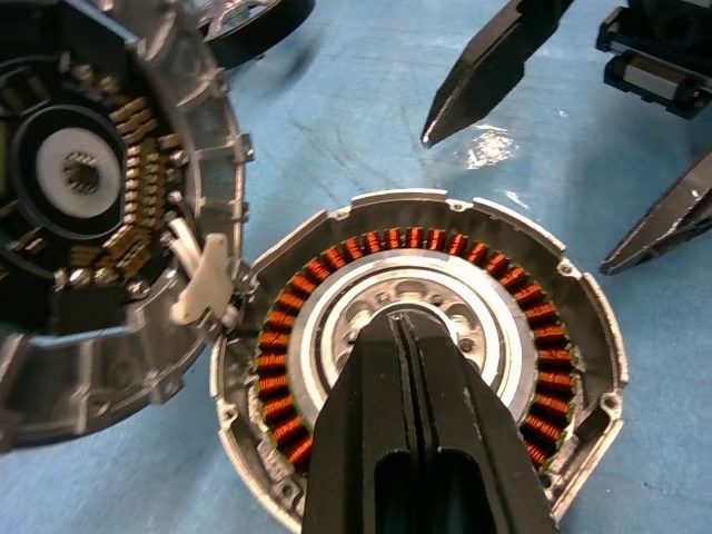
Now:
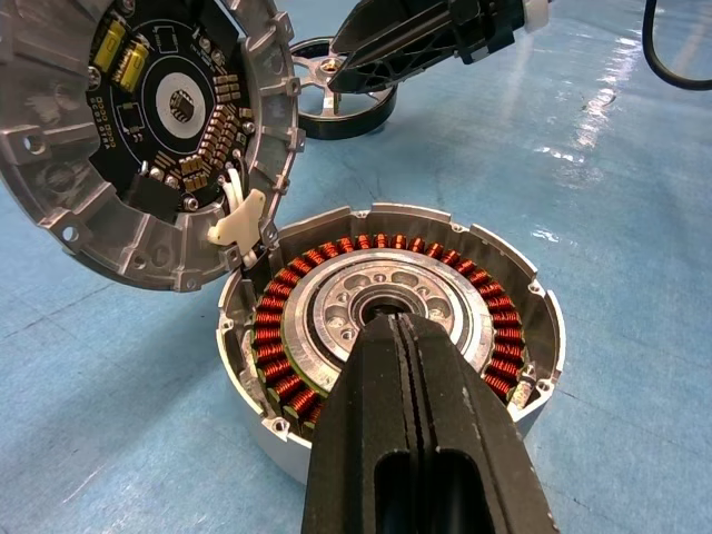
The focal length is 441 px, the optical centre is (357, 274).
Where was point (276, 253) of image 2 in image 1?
[257, 292]
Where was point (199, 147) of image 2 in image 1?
[124, 214]
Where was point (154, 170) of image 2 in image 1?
[74, 275]
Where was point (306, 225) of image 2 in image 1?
[282, 248]
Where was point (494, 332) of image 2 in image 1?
[532, 335]
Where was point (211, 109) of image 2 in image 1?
[122, 157]
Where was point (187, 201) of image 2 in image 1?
[132, 289]
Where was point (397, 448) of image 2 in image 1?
on the gripper
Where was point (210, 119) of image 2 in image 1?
[126, 172]
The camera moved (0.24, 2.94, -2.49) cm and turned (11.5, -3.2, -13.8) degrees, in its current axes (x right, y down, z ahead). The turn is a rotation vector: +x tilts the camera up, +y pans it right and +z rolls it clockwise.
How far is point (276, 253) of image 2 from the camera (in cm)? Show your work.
In image 1: (257, 292)
Lens distortion: small
Without the rotation = (257, 292) rotated by (-11.5, 3.2, 13.8) degrees = (268, 359)
Parallax in y = 359 - 253 = 106 px
Pixels from centre = 359 - 274 = 85 px
Depth = (focal length × move down - pixels from centre × move ahead) / parallax = (441 × 2.94 - 85 × (-2.49)) / 106 = (1296.54 - (-211.65)) / 106 = 1508.19 / 106 = 14.2 cm
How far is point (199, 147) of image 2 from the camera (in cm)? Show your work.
In image 1: (124, 214)
Lens distortion: small
Without the rotation = (124, 214) rotated by (-11.5, 3.2, 13.8) degrees = (168, 254)
Parallax in y = 254 - 147 = 107 px
Pixels from centre = 254 - 274 = -20 px
Depth = (focal length × move down - pixels from centre × move ahead) / parallax = (441 × 2.94 - (-20) × (-2.49)) / 107 = (1296.54 - 49.8) / 107 = 1246.74 / 107 = 11.7 cm
